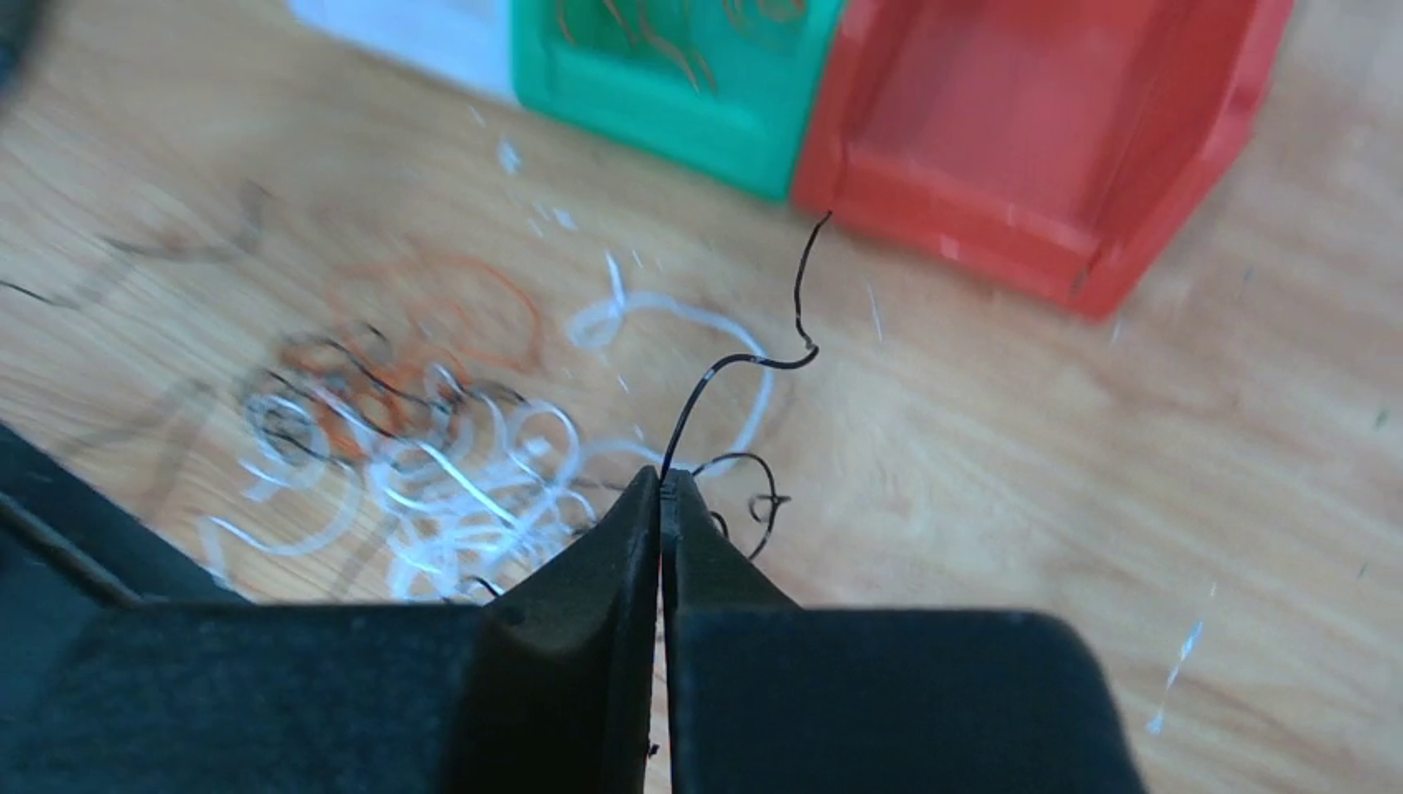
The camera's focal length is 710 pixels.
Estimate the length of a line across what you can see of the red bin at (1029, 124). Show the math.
Actual size ≈ 12.1 cm
Edge pixels: (832, 46), (1225, 170)
Size in the image = sqrt((1225 - 832)^2 + (170 - 46)^2) = 412 px
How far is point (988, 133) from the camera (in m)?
0.287
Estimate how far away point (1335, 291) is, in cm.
26.0
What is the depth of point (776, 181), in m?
0.263
